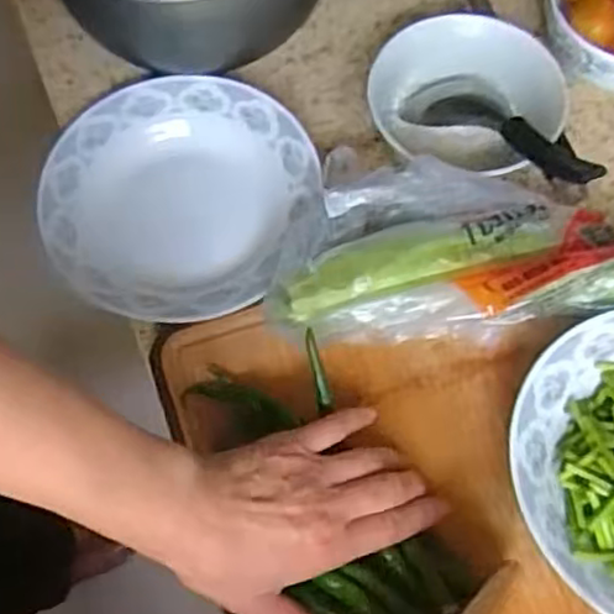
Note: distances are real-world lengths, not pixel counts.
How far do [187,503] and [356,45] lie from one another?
0.424 metres

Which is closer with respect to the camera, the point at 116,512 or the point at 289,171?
the point at 116,512

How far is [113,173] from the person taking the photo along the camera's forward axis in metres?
0.592

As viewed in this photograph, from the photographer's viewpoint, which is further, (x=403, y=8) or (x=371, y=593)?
(x=403, y=8)

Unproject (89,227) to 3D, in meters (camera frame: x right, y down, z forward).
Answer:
(-0.155, -0.055, 0.573)

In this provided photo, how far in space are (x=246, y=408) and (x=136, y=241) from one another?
0.153m

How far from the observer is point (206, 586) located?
408 mm

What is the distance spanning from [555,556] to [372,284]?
188 millimetres

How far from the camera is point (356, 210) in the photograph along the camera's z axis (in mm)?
530

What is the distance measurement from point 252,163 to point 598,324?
259 mm

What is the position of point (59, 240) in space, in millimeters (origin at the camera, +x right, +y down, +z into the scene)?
(-173, -46, 563)

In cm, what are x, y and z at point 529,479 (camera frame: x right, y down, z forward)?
(12.7, 10.0, 47.3)

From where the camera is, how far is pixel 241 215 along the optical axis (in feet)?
1.907

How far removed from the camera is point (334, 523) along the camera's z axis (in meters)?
0.432

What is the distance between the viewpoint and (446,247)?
1.672ft

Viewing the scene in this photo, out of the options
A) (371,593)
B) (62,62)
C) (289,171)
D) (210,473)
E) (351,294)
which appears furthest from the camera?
(62,62)

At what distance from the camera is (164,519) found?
0.382m

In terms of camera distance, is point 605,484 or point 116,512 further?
point 605,484

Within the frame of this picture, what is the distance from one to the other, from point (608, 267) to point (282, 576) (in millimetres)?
262

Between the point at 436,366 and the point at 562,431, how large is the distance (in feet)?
0.284

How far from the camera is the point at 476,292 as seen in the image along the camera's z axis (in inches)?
19.03

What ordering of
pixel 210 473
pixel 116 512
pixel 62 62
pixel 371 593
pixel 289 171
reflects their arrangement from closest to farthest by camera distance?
pixel 116 512 → pixel 210 473 → pixel 371 593 → pixel 289 171 → pixel 62 62

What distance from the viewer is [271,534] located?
416 mm
